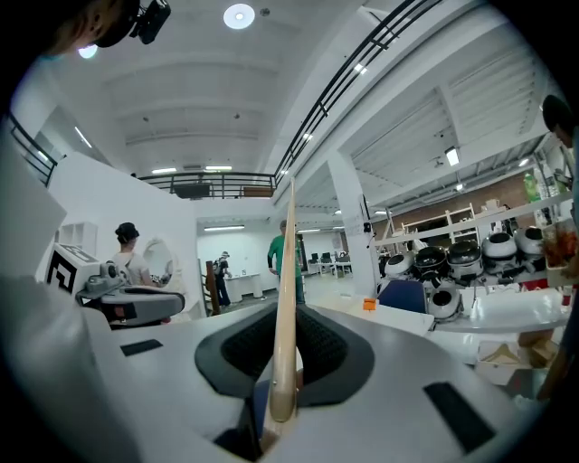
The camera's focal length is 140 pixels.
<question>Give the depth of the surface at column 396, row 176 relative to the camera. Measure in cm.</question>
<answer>276.0cm</answer>
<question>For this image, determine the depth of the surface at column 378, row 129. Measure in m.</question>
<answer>1.174m</answer>
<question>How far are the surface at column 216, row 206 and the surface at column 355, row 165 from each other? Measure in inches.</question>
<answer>127.2in</answer>
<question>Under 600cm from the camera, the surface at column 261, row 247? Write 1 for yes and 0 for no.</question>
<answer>1</answer>
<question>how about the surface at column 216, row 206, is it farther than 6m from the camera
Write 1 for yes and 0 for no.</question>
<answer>0</answer>
